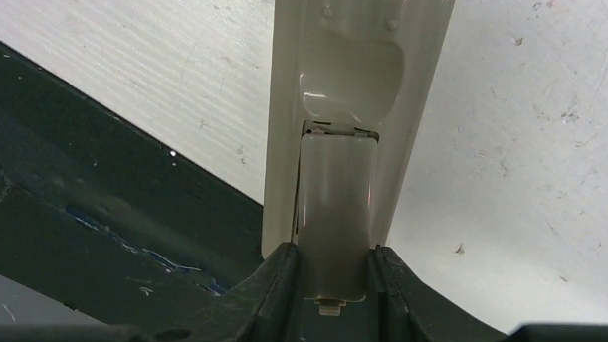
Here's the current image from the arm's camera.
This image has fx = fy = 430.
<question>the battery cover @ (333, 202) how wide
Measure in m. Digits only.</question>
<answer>0.023</answer>
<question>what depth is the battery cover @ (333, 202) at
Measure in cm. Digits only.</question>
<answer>13.2</answer>
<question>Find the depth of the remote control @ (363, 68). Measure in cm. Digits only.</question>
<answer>12.1</answer>
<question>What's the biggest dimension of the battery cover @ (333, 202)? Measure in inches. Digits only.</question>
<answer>2.3</answer>
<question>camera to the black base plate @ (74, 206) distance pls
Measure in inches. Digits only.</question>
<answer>7.6</answer>
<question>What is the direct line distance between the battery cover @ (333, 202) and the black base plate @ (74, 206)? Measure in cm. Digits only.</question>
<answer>13.3</answer>
